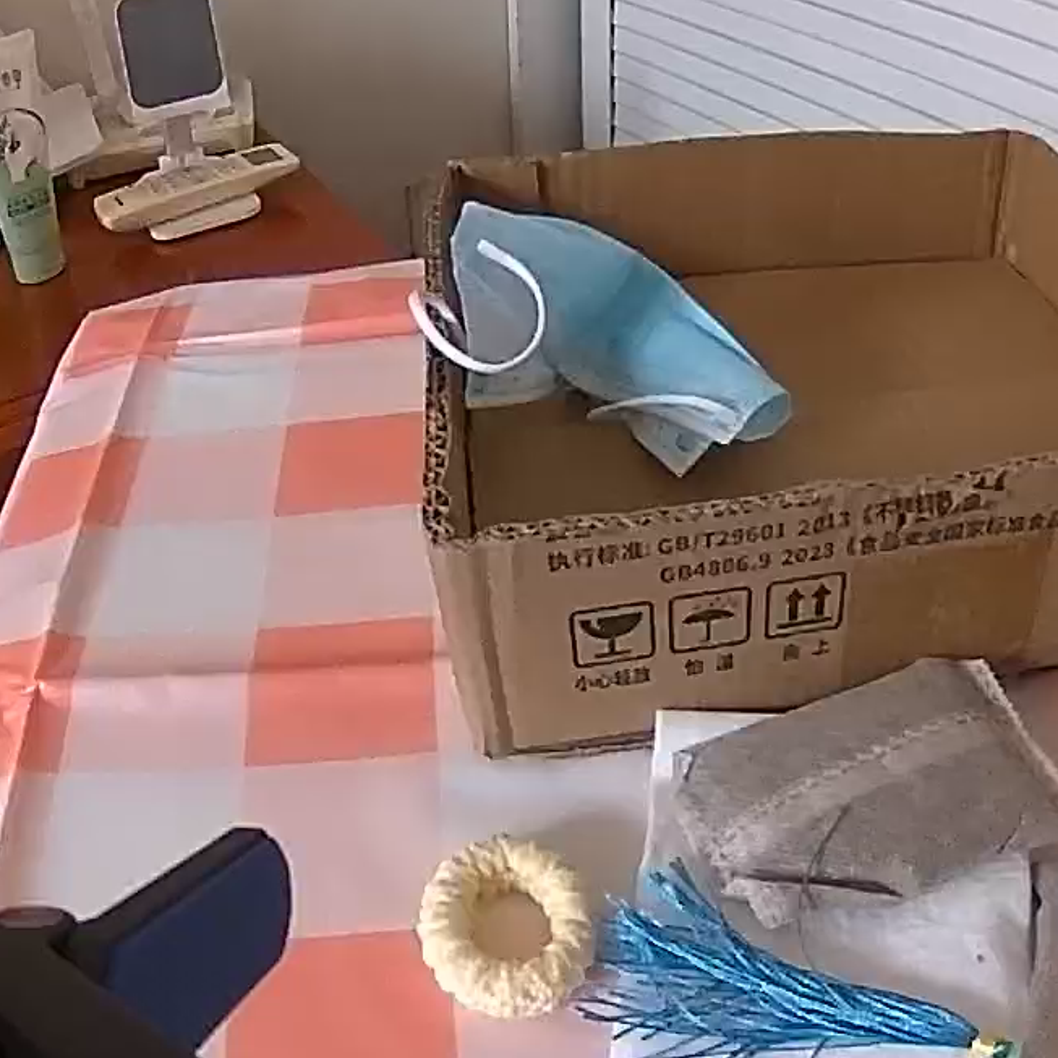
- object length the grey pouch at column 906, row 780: 9.2 cm.
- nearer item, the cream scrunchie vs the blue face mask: The cream scrunchie.
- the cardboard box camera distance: 29.5 cm.
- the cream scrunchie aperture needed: 4.1 cm.
